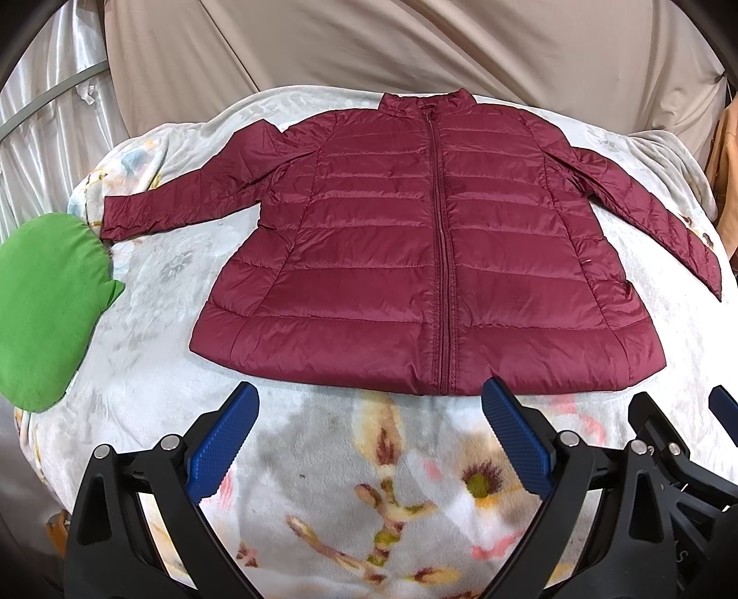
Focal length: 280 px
Input: The maroon quilted puffer jacket at (429,249) from the floral blanket at (369,483), distance (inches)? No need to be exact.
Output: 9 inches
Input: Tell me which of the maroon quilted puffer jacket at (429,249) and the floral blanket at (369,483) is more distant from the lens.
Output: the maroon quilted puffer jacket
Input: how far apart pixel (558,320) and pixel (403,419)
Answer in inches. No need to be exact.
Output: 7 inches
Input: Is pixel (124,329) in excess of 8 inches from the lens?
Output: yes
Input: What's nearer the camera in this picture, pixel (189,448) or pixel (528,327)?
Output: pixel (189,448)
